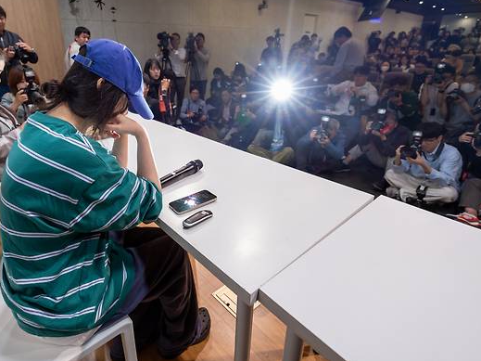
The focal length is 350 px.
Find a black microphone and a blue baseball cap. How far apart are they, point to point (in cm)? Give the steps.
Black microphone: pixel (181, 173), depth ≈ 116.5 cm
Blue baseball cap: pixel (117, 70), depth ≈ 88.7 cm
Difference in the image plane ≈ 30.6 cm
Depth difference = 116.5 - 88.7 = 27.8 cm
Straight-line distance = sqrt(difference in the image plane^2 + depth difference^2) = sqrt(30.6^2 + 27.8^2) = 41.3 cm
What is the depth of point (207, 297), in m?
1.53
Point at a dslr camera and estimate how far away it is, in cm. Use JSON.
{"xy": [31, 86], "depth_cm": 194.2}
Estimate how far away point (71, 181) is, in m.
0.75
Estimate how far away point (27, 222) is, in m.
0.77
